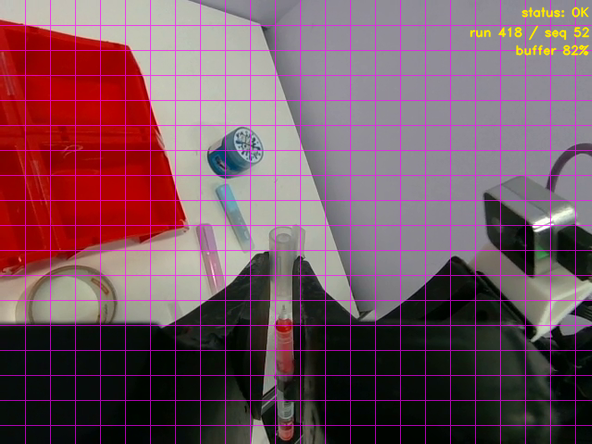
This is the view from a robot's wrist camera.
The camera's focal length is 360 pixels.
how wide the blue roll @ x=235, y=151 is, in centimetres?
Something like 6.0 cm.
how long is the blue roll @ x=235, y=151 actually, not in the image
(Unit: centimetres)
I'd put the blue roll @ x=235, y=151 at 9.5 cm.
